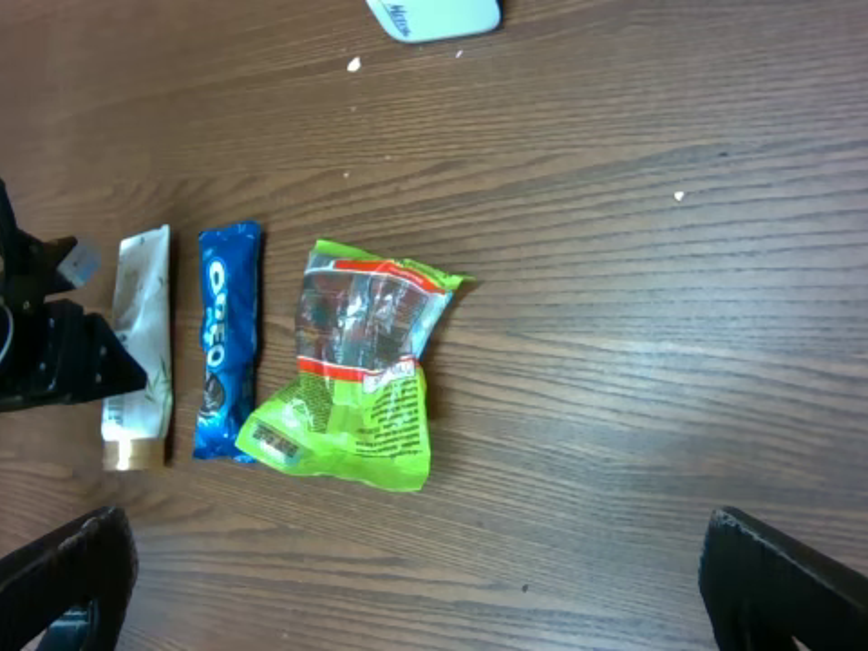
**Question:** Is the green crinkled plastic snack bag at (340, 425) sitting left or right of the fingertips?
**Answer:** left

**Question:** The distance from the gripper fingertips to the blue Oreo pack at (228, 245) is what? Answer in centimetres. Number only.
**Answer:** 42.1

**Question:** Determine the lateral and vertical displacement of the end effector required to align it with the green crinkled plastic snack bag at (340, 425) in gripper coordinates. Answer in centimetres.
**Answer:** 5.1 left; 15.4 down

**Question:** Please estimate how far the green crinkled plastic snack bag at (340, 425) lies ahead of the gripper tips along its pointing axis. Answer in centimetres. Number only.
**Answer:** 25.6

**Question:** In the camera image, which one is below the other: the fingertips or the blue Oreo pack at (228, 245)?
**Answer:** the fingertips

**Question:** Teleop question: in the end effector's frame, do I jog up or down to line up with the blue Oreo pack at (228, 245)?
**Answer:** down

